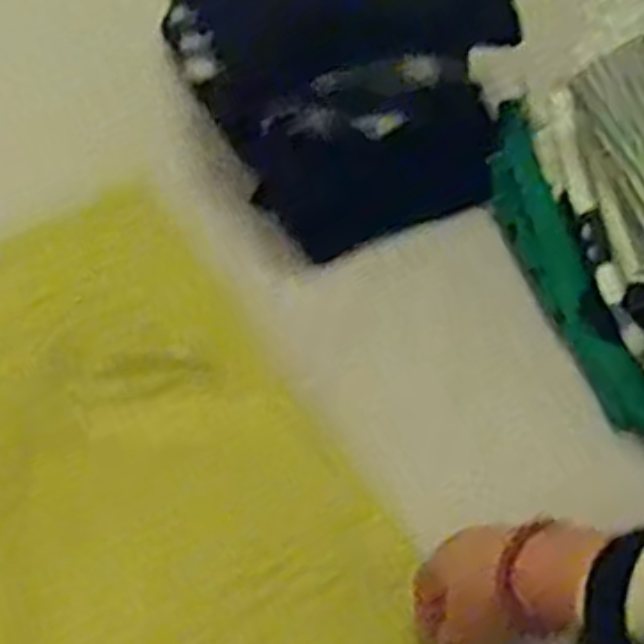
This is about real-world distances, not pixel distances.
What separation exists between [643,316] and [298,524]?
25.1 cm

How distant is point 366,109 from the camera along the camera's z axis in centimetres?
78.3

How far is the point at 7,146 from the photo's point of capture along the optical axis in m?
1.662

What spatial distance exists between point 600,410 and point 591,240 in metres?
0.122

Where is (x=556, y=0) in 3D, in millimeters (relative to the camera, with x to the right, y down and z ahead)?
(230, -315, 1042)

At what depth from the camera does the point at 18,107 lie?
1.622 meters

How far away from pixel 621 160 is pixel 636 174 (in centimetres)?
1.8

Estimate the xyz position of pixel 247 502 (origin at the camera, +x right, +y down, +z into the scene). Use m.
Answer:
(-0.047, 0.114, 0.695)

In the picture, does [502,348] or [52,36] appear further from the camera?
[52,36]

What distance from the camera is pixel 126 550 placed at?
68.1 centimetres

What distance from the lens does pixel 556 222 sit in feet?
2.643

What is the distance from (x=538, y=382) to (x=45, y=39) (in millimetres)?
1146

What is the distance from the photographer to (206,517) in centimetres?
69.2

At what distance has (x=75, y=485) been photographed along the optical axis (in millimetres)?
697

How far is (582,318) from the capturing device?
2.528 ft

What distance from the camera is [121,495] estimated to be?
0.695 m

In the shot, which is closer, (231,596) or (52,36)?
(231,596)

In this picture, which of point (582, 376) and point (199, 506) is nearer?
point (199, 506)

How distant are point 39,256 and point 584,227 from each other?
0.432 m

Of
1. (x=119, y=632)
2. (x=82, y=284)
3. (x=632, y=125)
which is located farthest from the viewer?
(x=82, y=284)

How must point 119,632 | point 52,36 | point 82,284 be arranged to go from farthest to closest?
point 52,36, point 82,284, point 119,632

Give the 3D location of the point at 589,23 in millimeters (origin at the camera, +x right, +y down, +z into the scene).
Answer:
(263, -292, 1041)

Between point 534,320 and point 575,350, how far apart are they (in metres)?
0.041
